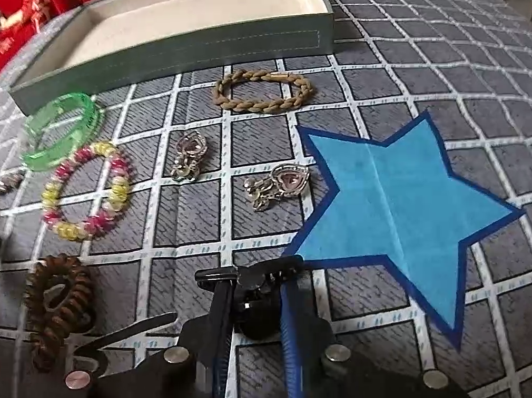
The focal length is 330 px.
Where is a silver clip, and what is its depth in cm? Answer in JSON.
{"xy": [287, 179], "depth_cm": 16.4}
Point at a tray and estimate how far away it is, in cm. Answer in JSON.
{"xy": [266, 8], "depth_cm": 28.6}
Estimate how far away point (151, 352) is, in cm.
12.4
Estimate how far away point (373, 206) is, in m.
0.149
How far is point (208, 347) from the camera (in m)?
0.077
